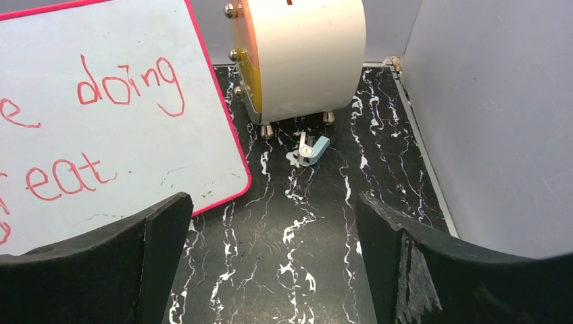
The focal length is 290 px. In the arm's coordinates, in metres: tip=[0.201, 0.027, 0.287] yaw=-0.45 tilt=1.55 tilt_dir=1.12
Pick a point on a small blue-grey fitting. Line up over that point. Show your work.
Small blue-grey fitting: at (313, 150)
Going straight down, the gripper lands at: (282, 319)
Offset right in the image ≈ 0.055 m
Offset up in the image ≈ 0.258 m
Image right, in the arm's axes = (cos(yaw), sin(yaw)) = (cos(-0.45), sin(-0.45)) = (0.900, -0.435)
Image up, in the arm's axes = (-sin(yaw), cos(yaw)) = (0.435, 0.900)
Move = offset right × image right + offset up × image up = 0.055 × (0.900, -0.435) + 0.258 × (0.435, 0.900) = (0.162, 0.208) m
New position = tip + move = (0.201, 0.027) + (0.162, 0.208) = (0.363, 0.235) m
Length of the move = √(0.162² + 0.208²) = 0.264 m
Already lined up (within 0.02 m)? 0.264 ≥ 0.02, so no
